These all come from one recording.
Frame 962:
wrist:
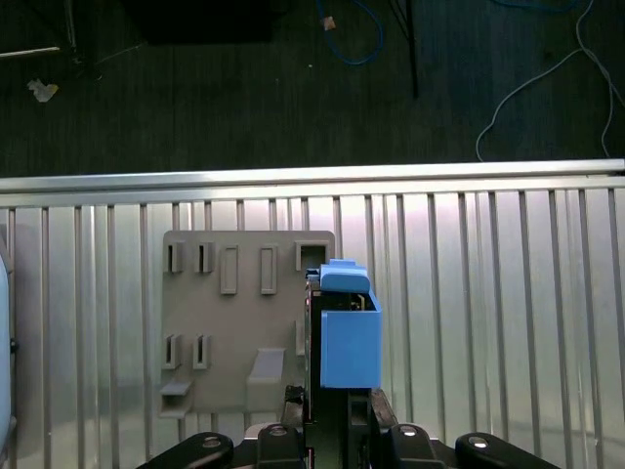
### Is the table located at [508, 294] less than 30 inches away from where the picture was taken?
yep

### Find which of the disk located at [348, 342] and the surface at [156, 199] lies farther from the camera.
the surface at [156, 199]

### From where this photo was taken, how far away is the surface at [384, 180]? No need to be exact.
around 19 inches

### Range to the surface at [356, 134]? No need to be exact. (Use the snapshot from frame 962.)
around 52 inches

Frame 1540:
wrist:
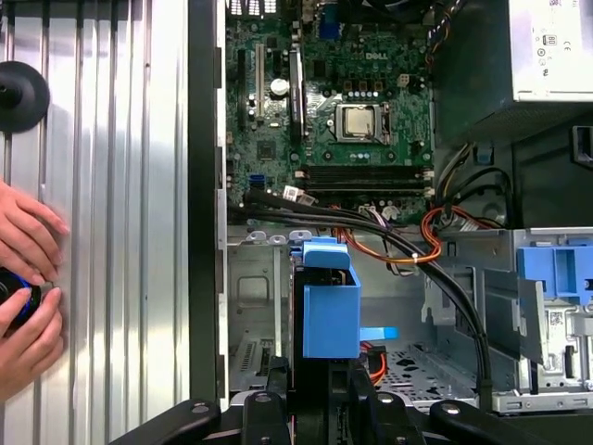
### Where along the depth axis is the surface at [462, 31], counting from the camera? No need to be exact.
around 15 inches

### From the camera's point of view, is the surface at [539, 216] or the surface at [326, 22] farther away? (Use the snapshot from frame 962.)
the surface at [326, 22]

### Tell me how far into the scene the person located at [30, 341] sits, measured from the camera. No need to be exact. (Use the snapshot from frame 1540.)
around 15 inches

